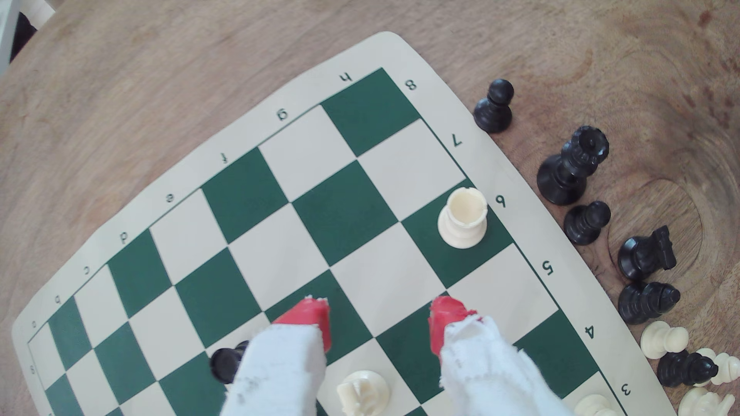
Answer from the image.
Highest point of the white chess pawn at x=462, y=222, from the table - 3.4 centimetres.
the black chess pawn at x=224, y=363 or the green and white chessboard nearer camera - The black chess pawn.
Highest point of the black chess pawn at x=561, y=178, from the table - 4.9 centimetres.
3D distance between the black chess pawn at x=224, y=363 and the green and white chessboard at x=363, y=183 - 10.4 centimetres.
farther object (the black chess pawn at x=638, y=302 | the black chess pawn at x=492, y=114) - The black chess pawn at x=492, y=114.
